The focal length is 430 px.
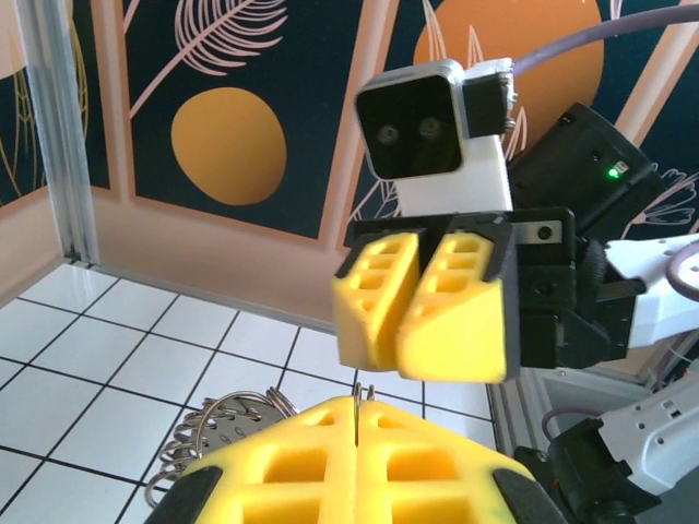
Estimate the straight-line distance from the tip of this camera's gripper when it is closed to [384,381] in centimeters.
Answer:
54.9

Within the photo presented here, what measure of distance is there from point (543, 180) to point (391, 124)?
0.337ft

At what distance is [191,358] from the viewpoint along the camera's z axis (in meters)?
0.59

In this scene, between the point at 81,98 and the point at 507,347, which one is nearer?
the point at 507,347

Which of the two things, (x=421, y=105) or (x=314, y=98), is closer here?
(x=421, y=105)

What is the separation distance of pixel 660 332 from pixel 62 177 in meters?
0.78

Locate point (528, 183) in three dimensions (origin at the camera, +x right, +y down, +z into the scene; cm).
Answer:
(10.0, -4.5, 23.9)

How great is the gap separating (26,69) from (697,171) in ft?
2.99

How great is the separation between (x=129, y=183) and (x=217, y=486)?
736mm

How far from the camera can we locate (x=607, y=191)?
0.23m

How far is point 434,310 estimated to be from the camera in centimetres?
13.0

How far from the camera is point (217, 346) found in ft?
2.02

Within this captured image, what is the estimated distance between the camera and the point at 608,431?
409mm

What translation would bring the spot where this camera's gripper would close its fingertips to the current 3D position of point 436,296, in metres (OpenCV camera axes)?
(0.026, -0.024, 0.042)

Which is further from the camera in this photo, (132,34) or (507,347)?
(132,34)

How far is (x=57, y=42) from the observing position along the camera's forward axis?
22.77 inches

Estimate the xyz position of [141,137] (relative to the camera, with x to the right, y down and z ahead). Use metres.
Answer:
(-0.312, -0.193, 0.651)

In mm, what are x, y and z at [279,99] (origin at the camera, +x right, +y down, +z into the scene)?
(-94, -228, 596)

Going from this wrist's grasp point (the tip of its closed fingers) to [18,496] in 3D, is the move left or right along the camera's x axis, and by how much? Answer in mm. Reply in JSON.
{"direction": "left", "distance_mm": 314}

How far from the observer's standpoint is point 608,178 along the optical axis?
0.22 meters

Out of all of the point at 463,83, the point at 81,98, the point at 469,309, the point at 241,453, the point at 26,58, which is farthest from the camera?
the point at 81,98

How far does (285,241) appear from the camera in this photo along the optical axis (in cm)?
70.8

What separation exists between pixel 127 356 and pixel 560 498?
534 mm

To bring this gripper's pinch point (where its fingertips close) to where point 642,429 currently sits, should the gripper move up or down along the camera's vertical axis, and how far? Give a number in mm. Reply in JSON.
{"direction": "down", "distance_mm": 116}

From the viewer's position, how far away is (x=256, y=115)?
2.005 ft

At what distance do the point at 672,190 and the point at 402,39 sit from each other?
421 millimetres

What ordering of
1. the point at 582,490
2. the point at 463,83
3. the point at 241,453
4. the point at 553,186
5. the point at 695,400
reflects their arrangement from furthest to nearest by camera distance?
the point at 582,490, the point at 695,400, the point at 553,186, the point at 463,83, the point at 241,453
